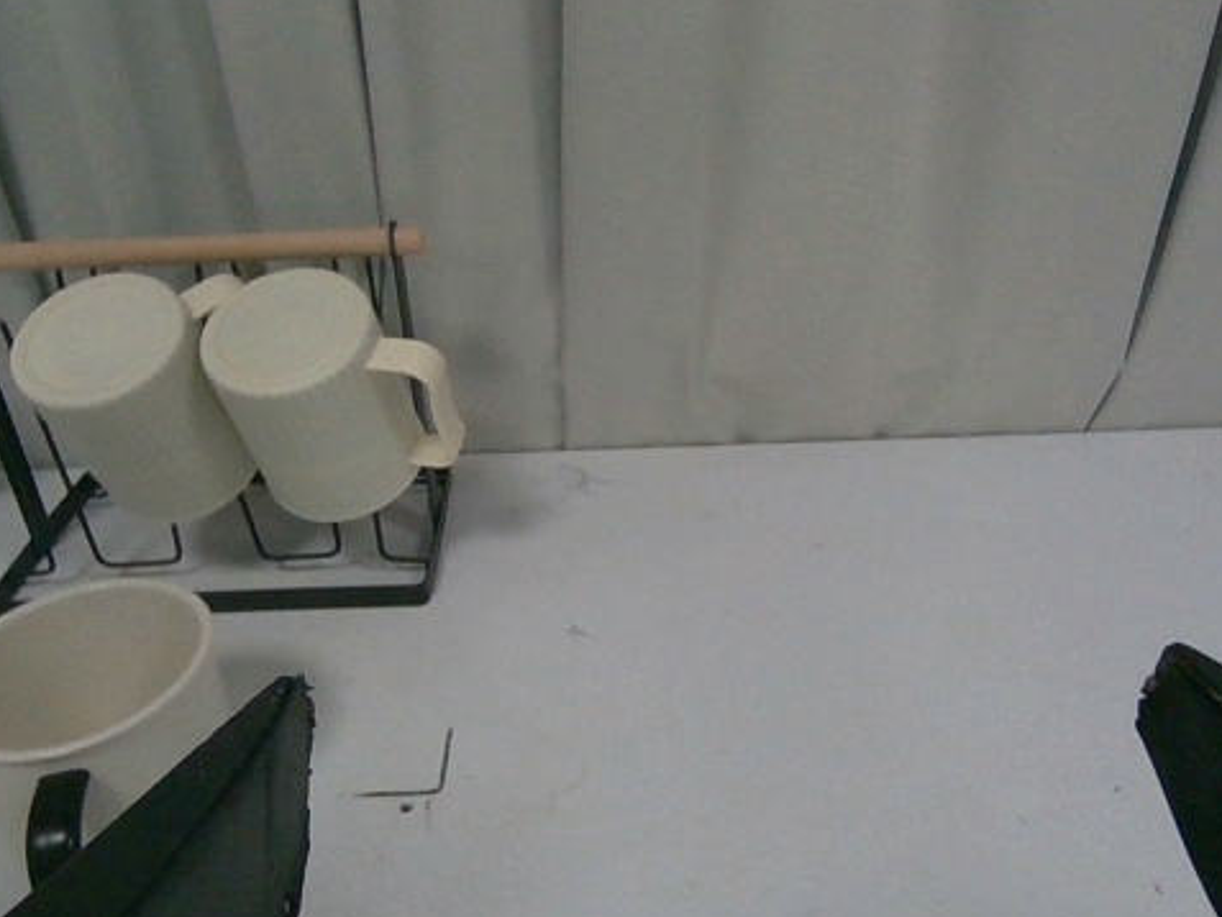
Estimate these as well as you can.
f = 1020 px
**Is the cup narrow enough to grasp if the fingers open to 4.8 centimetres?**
nope

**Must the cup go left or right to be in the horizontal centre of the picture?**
right

